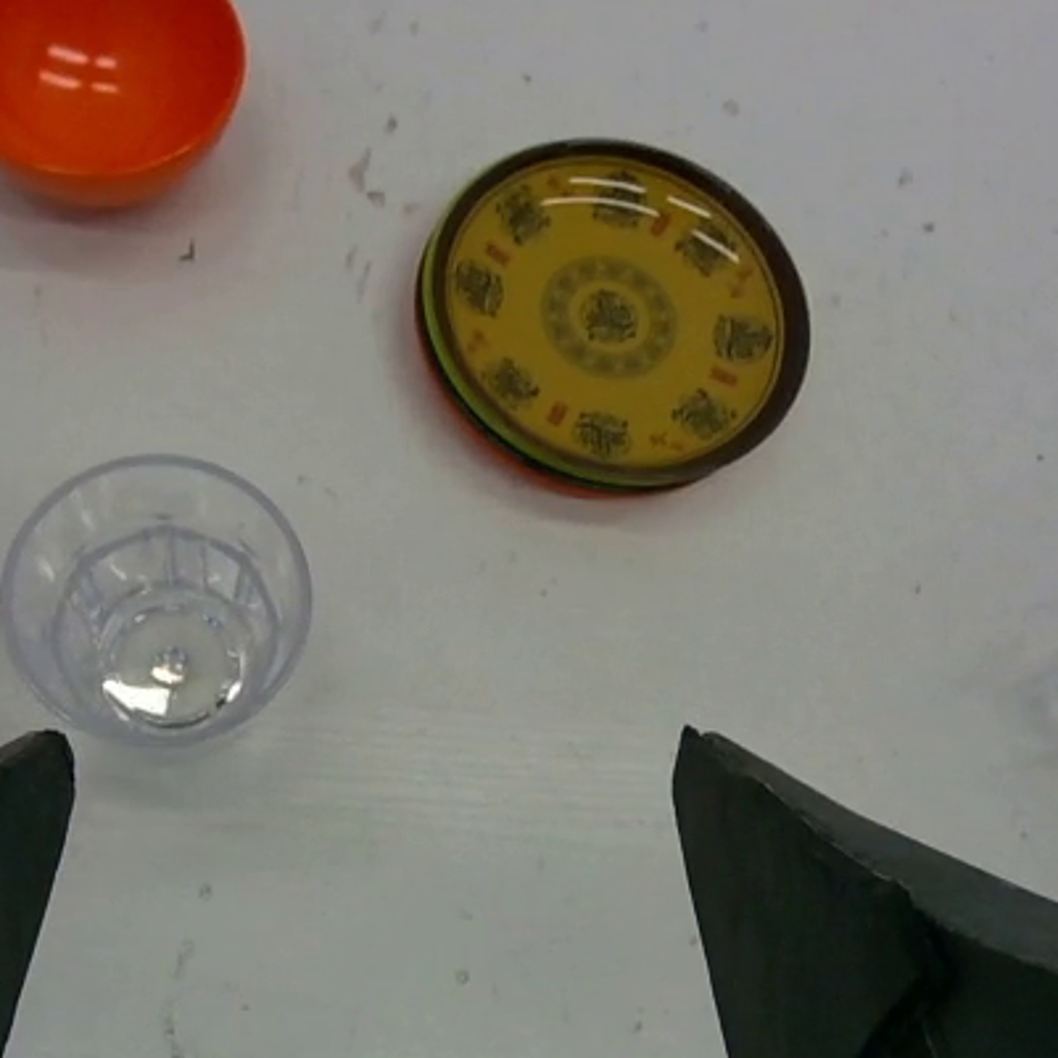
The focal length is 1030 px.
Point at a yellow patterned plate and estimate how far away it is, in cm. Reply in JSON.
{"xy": [610, 310], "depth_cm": 41.0}
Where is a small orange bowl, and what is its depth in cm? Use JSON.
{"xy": [96, 96], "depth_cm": 39.2}
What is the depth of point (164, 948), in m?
0.340
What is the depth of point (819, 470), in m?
0.433
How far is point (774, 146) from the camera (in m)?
0.474
